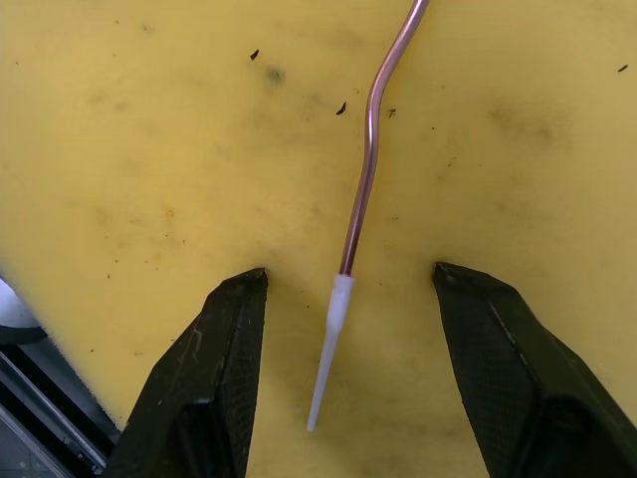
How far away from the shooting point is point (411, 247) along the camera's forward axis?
0.326ft

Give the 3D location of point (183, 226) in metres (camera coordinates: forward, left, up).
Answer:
(0.102, 0.035, 0.004)

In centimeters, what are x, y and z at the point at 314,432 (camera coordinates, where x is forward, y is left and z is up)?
(10.8, 0.1, -5.3)

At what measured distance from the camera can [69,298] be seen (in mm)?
106

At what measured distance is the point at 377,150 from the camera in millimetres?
94

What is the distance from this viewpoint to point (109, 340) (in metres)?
0.107

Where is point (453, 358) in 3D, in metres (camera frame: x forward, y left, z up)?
(0.095, -0.033, -0.029)

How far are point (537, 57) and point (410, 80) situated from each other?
0.030 meters

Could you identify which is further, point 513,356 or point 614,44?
point 614,44

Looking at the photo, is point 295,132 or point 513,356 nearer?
point 513,356

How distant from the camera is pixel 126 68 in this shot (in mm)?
96

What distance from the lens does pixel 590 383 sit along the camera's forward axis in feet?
0.205

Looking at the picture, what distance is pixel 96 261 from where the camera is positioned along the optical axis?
0.343ft

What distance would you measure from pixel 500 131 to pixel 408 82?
25 millimetres

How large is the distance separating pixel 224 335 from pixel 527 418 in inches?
2.13

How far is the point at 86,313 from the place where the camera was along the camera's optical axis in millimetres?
107

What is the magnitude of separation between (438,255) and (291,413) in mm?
59

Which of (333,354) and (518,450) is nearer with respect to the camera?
(518,450)

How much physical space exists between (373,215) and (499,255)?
0.034 metres

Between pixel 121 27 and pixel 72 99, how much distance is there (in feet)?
0.073

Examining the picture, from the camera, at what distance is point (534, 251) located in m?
0.098
